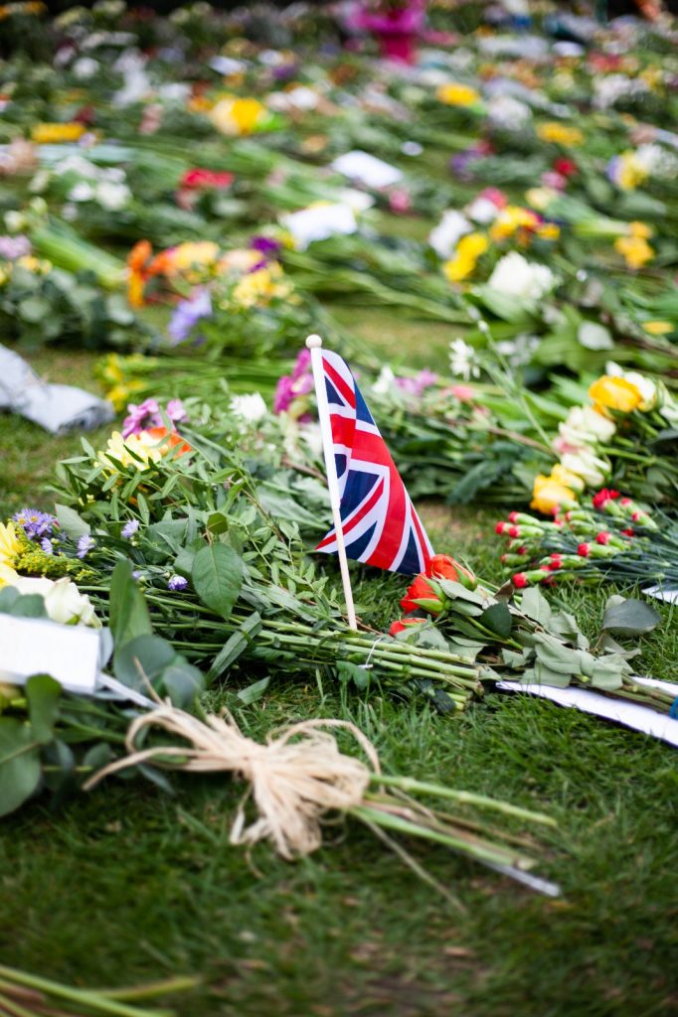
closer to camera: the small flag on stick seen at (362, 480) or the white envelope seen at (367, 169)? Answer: the small flag on stick
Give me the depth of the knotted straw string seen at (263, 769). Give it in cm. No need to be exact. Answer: 86 cm
